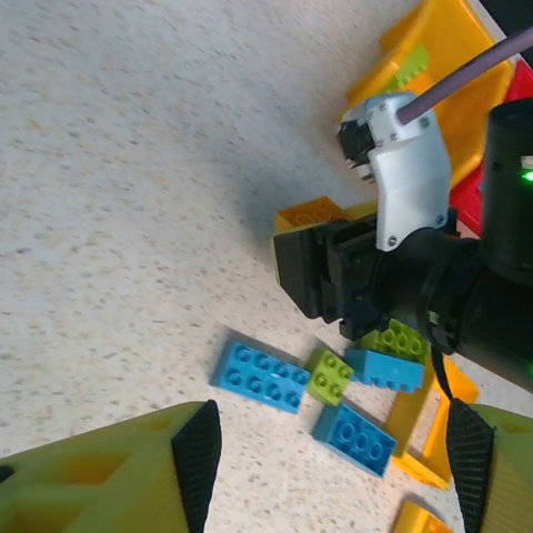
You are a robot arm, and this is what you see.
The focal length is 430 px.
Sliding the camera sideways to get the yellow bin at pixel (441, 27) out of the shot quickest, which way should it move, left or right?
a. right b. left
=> b. left
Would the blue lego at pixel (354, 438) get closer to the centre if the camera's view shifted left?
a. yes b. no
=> b. no
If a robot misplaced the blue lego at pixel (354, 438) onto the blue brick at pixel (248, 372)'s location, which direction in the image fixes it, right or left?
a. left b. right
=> b. right
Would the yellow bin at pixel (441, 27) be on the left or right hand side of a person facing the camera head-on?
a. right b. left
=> b. left
